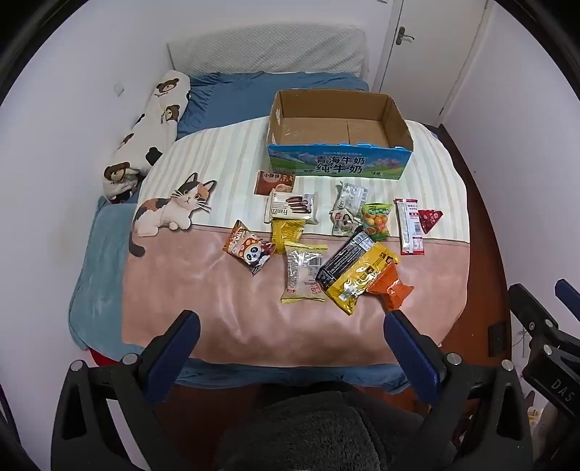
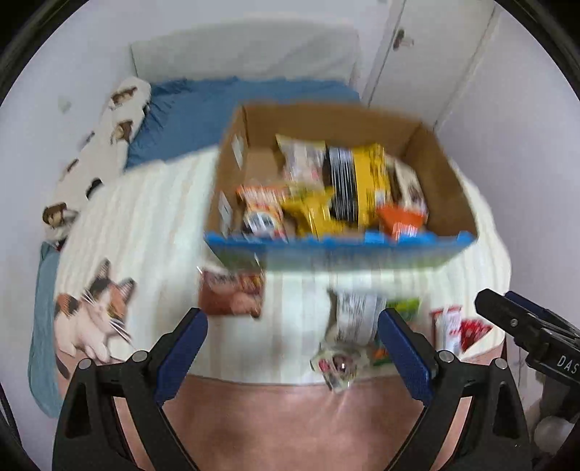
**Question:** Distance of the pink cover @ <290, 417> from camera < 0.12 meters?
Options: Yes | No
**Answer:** No

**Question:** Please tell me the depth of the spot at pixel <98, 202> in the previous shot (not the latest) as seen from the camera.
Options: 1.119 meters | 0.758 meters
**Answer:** 0.758 meters

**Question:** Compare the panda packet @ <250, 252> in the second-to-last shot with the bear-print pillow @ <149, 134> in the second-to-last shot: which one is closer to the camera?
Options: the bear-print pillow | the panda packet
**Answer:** the panda packet

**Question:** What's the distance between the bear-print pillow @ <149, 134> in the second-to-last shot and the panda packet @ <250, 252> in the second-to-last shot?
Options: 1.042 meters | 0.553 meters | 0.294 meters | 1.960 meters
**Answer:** 1.042 meters

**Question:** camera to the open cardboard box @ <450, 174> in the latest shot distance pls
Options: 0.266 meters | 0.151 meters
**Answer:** 0.266 meters

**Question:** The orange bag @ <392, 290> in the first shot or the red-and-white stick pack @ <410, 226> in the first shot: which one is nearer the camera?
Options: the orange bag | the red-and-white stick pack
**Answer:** the orange bag

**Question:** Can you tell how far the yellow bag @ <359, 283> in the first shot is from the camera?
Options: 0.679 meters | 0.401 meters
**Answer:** 0.401 meters

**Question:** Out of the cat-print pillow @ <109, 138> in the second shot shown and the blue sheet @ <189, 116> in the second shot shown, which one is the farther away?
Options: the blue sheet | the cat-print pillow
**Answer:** the blue sheet

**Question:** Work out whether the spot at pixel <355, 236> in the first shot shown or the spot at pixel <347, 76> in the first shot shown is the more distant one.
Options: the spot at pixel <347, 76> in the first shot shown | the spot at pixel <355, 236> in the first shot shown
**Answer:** the spot at pixel <347, 76> in the first shot shown

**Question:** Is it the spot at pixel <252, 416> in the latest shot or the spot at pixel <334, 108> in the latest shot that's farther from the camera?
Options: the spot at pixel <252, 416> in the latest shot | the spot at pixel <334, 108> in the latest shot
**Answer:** the spot at pixel <334, 108> in the latest shot

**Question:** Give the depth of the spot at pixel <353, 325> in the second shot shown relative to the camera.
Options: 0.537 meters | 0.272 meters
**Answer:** 0.272 meters

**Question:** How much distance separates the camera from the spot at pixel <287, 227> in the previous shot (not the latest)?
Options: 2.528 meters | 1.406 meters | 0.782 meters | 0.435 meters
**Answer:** 0.435 meters

